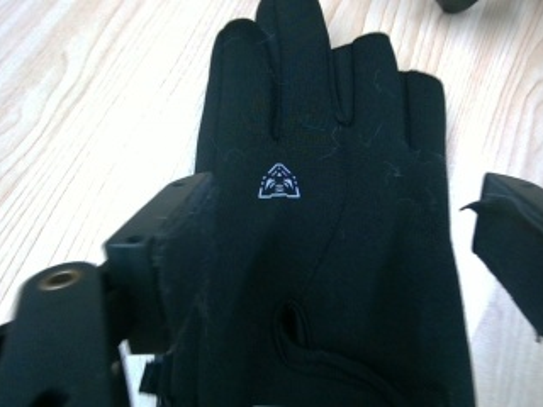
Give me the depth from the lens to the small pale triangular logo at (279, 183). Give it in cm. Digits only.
15.7

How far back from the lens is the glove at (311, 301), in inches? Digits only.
5.3

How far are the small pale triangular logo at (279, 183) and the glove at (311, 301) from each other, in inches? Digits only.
2.0

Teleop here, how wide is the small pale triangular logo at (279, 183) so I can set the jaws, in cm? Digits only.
1.4

